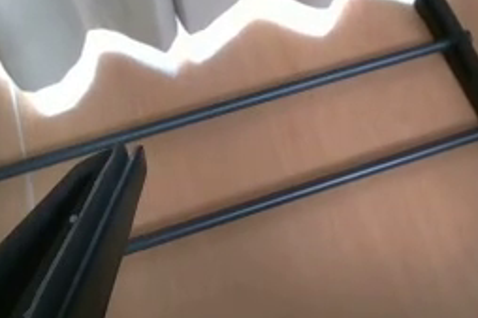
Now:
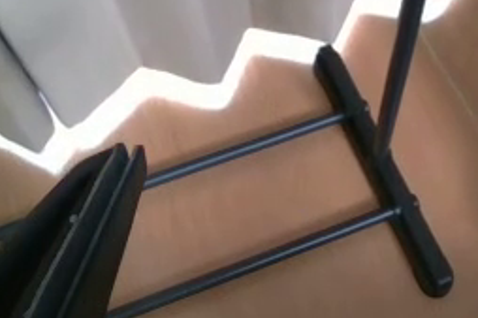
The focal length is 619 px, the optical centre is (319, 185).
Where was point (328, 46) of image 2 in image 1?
out of view
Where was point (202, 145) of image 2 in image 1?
[314, 66]
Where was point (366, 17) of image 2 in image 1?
out of view
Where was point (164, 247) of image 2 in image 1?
[283, 152]
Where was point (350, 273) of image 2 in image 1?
[456, 182]
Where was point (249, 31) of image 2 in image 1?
out of view
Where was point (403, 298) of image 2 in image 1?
out of view
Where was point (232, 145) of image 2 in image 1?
[343, 66]
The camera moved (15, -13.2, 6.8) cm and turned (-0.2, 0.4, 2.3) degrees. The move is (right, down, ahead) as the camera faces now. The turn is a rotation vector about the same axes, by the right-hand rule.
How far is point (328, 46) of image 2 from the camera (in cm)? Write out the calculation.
Same point in image 1: out of view, so can't triangulate
Depth ~ 96.3 cm
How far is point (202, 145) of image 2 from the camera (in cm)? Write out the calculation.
Same point in image 1: (314, 66)
Lens distortion: small
With the camera's turn undone = (314, 66) rotated by (0.2, -0.4, -2.3) degrees = (305, 64)
Disparity in x = 305 - 202 = 103 px
Pixels from centre = 305 - 319 = -14 px
Depth = (focal length * move right - pixels from centre * move ahead) / disparity = (619 * 15 - (-14) * 6.8) / 103 = (9285 - (-95.2)) / 103 = 9380.2 / 103 = 91.1 cm
